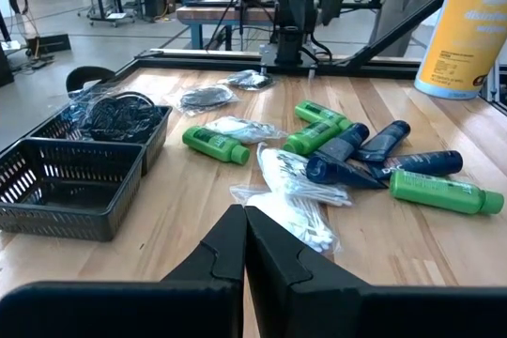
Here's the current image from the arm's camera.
[INFO] the green tube at pixel (423, 189) camera range (millimeters): 330
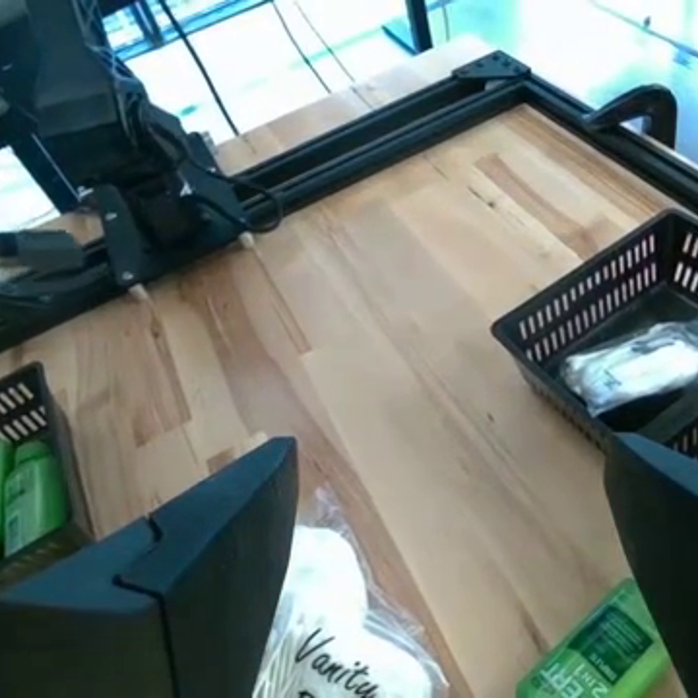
[INFO] the green PERT bottle at pixel (609, 660) camera range (millimeters): 278
